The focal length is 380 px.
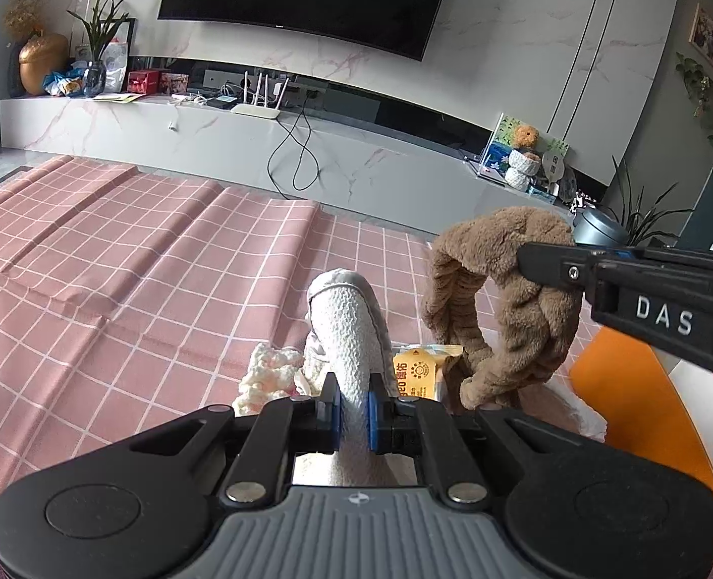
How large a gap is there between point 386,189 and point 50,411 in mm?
1476

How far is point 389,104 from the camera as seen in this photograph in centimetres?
158.3

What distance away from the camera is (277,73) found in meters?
1.501

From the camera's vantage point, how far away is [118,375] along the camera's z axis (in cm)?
26.7

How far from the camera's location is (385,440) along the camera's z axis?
0.320 ft

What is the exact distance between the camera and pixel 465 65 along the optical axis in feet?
4.695

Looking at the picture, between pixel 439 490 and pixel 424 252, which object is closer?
pixel 439 490

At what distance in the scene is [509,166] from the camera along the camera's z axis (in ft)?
5.453

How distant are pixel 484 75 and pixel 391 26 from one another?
0.484 m

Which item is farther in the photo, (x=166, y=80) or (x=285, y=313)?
(x=166, y=80)

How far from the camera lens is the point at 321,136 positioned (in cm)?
142.8

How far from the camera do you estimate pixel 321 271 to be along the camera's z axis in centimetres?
46.2

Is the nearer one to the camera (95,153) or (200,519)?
(200,519)

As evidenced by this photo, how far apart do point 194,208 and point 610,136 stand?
197.6 centimetres

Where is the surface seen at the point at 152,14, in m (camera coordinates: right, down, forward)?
(-1.007, -1.360, 1.283)

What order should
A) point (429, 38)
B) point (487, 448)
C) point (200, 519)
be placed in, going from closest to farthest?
point (200, 519)
point (487, 448)
point (429, 38)

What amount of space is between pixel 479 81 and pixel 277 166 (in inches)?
38.85

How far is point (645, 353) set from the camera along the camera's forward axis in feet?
0.981

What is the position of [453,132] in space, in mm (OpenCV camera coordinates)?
(457, -743, 1637)

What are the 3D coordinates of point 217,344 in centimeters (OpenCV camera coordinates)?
(-12.8, 5.0, 33.0)

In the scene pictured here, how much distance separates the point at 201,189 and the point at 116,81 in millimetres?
1591

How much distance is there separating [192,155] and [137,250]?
1292 mm

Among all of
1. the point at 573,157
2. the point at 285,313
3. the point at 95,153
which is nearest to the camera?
the point at 285,313
